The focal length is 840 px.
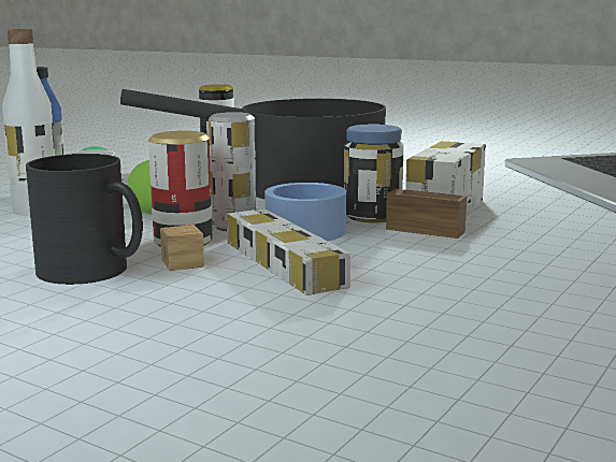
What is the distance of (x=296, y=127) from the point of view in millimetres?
1078

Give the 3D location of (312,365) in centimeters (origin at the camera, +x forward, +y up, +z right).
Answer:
(62.8, -10.1, 0.3)

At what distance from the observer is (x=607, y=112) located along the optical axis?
190.8 cm

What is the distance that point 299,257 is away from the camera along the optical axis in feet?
2.538

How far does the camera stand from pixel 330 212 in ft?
3.066

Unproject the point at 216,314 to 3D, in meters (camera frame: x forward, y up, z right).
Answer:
(0.727, -0.073, -0.080)

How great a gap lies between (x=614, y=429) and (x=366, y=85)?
2036 millimetres

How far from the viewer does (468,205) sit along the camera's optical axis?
1.055 m

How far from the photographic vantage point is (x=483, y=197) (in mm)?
1140

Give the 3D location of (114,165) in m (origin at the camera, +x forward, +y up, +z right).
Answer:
(0.802, 0.063, -0.187)

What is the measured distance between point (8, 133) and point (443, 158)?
53.7cm

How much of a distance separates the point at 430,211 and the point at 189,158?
0.279 m

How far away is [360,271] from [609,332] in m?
0.244

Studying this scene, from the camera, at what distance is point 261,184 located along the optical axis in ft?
3.704

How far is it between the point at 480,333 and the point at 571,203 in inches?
18.76

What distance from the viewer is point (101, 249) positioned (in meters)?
0.803

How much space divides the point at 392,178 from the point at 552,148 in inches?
22.96

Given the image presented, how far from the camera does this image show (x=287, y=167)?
3.602 feet
